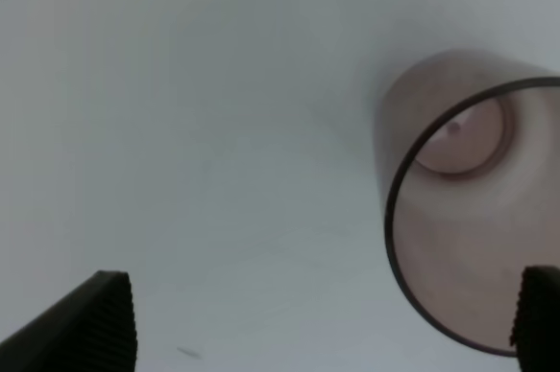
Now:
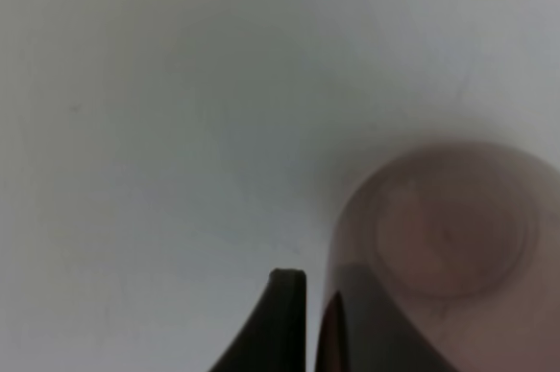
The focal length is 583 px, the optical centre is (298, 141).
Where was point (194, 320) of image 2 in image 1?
[266, 164]
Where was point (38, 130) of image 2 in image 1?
[169, 35]
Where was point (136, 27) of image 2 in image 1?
out of view
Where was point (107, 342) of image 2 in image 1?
[209, 181]
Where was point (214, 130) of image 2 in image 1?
[276, 33]
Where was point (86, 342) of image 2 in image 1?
[197, 180]
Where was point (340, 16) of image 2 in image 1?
out of view
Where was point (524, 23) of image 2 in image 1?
out of view
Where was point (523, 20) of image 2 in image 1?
out of view
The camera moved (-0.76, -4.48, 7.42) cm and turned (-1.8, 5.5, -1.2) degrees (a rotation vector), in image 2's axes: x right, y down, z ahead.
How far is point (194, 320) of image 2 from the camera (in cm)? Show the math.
In image 1: (266, 164)
Lens distortion: small
With the camera's turn undone = (266, 164) rotated by (1.8, -5.5, 1.2) degrees = (209, 145)
Shift in y = 145 - 320 = -175 px
Pixels from centre = 145 - 141 = 4 px
Depth = (focal length · move down - pixels from centre · move ahead) / shift = (583 · (-4.48) - 4 · 7.42) / (-175) = (-2611.84 - 29.68) / (-175) = -2641.52 / (-175) = 15.1 cm
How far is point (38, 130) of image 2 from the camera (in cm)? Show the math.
In image 1: (169, 35)
Lens distortion: small
With the camera's turn undone = (169, 35) rotated by (1.8, -5.5, 1.2) degrees = (110, 10)
Shift in y = 10 - 130 = -120 px
Pixels from centre = 10 - 141 = -131 px
Depth = (focal length · move down - pixels from centre · move ahead) / shift = (583 · (-4.48) - (-131) · 7.42) / (-120) = (-2611.84 - (-972.02)) / (-120) = -1639.82 / (-120) = 13.7 cm
